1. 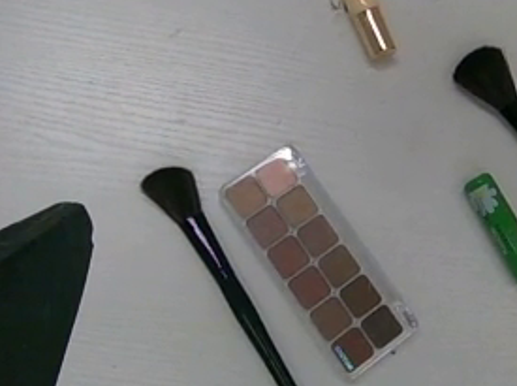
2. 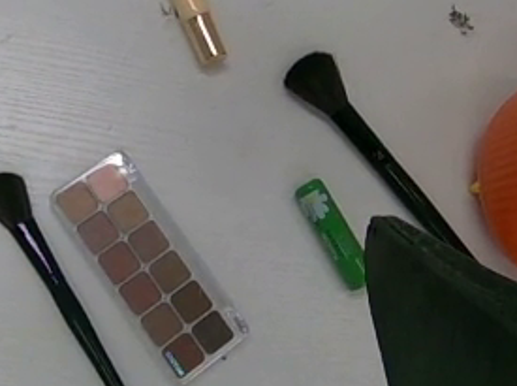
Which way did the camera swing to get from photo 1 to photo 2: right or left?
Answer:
right
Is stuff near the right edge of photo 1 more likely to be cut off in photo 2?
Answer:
no
